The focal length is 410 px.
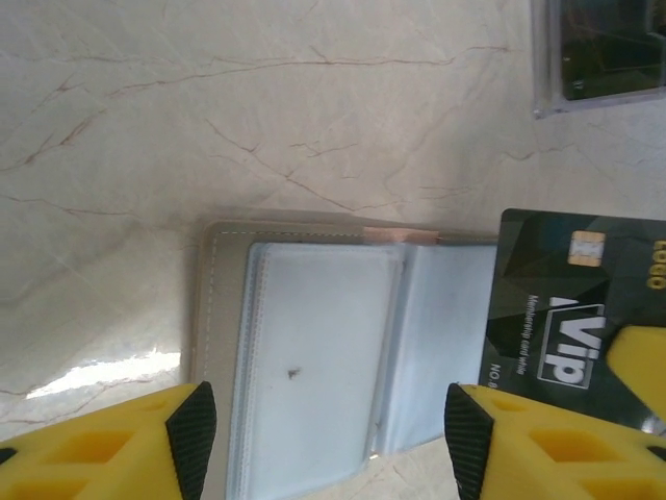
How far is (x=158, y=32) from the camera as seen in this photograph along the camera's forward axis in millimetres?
104

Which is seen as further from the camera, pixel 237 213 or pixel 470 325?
pixel 470 325

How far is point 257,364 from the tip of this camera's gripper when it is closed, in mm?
47

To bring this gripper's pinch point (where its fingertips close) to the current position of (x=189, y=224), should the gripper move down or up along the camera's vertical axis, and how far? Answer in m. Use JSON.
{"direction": "up", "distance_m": 0.043}

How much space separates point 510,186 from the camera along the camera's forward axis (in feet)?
0.668

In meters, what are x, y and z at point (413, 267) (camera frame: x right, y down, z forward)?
(0.034, 0.006, 0.162)

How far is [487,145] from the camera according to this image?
0.187 meters

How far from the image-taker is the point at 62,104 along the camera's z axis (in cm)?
9.6

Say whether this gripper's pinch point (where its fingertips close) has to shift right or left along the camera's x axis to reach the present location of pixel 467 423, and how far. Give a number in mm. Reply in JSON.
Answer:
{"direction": "right", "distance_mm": 27}

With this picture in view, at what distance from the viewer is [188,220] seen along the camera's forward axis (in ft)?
0.389

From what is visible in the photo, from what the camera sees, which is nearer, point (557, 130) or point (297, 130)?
point (297, 130)

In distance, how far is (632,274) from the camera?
5.00 inches

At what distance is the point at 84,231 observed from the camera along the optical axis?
105 mm

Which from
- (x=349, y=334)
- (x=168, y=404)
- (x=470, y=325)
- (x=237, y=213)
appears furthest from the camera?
(x=470, y=325)

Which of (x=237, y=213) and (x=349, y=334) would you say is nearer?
(x=237, y=213)

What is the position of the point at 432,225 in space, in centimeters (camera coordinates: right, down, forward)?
(4.6, -1.1, 17.8)

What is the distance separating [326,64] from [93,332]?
4.22 inches

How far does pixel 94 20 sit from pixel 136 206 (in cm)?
4.5

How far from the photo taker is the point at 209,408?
8.9 centimetres

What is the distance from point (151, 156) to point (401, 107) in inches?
3.62

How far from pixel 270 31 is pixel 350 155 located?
0.047 meters

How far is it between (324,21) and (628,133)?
239 millimetres

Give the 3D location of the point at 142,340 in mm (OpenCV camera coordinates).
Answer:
(-54, 26, 118)

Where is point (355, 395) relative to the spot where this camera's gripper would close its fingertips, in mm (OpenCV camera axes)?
(10, 21, 66)

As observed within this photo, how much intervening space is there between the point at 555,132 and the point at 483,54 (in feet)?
0.240

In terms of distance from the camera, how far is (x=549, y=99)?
0.674ft

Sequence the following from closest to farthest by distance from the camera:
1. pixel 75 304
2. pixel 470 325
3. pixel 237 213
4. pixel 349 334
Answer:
1. pixel 75 304
2. pixel 237 213
3. pixel 349 334
4. pixel 470 325
